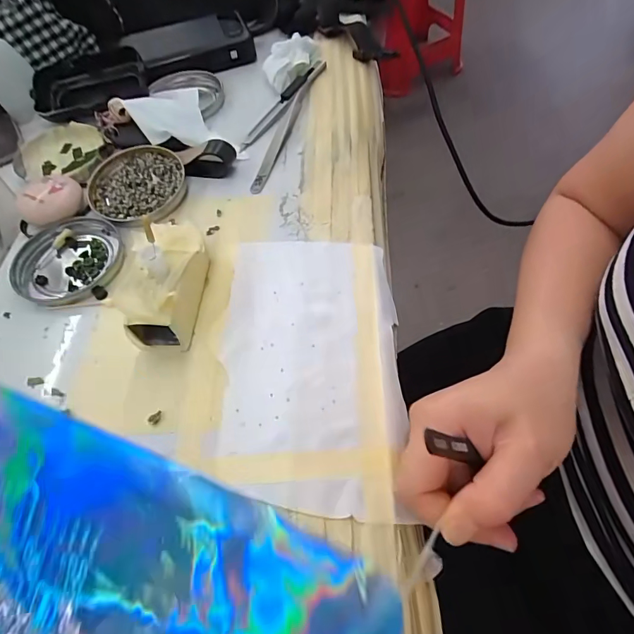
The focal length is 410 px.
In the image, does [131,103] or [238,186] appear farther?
[131,103]

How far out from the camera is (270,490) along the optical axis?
0.215 meters

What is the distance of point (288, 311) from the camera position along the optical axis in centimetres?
27.6

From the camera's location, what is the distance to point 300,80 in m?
0.405

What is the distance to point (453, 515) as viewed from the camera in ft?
0.589

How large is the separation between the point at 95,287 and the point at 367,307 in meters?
0.194

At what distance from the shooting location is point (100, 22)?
46.6 cm

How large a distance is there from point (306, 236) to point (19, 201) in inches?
9.04

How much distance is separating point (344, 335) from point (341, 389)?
3.7 cm

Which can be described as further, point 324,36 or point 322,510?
point 324,36

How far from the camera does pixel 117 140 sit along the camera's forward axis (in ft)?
1.213

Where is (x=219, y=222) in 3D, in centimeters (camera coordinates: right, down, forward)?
(-7.6, -7.3, 32.7)

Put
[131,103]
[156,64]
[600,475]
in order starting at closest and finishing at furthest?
[600,475] → [131,103] → [156,64]

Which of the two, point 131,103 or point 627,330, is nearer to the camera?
point 627,330

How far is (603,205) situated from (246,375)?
303mm

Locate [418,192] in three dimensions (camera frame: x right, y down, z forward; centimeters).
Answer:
(35.9, -43.7, 145.8)

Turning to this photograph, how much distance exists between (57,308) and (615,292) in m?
0.357

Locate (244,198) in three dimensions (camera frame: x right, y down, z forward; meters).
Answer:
(-0.059, -0.096, 0.341)

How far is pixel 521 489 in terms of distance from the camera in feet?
0.578

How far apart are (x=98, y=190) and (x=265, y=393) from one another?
23.6 centimetres

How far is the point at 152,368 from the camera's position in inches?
10.25

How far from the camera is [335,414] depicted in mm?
234

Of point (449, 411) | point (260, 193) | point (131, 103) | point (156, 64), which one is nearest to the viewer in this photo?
point (449, 411)
